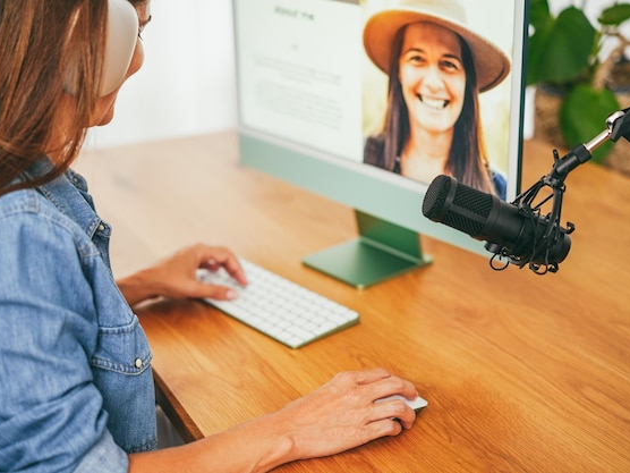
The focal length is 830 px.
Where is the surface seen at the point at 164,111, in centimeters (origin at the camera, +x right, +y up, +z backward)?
(-42, 35, -230)

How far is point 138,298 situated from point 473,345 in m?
0.48

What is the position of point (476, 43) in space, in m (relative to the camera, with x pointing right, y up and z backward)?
(0.20, 0.24, -1.02)

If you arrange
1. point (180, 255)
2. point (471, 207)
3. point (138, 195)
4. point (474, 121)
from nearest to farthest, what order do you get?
point (471, 207)
point (474, 121)
point (180, 255)
point (138, 195)

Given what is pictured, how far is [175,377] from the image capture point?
1.03 meters

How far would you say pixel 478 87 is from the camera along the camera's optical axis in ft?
3.40

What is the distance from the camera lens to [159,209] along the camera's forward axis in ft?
5.03

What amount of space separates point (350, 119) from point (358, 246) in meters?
0.24

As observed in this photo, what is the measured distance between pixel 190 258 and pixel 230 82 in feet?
4.00

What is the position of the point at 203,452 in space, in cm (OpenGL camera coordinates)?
(-11, -22, -83)

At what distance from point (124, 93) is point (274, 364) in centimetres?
136

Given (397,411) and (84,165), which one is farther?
(84,165)

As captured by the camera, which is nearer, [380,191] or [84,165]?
[380,191]

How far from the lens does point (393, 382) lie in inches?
36.9

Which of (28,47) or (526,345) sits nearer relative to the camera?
(28,47)

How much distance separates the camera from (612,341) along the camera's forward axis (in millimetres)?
1086

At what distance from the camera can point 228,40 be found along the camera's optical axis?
91.1 inches

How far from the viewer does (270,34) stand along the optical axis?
1307 millimetres

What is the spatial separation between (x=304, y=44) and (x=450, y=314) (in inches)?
18.1

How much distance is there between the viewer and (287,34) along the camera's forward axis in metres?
1.28

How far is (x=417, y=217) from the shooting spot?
3.82ft

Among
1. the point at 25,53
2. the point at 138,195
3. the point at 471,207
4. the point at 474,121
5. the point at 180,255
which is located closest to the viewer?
the point at 25,53

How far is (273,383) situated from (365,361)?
0.41 feet
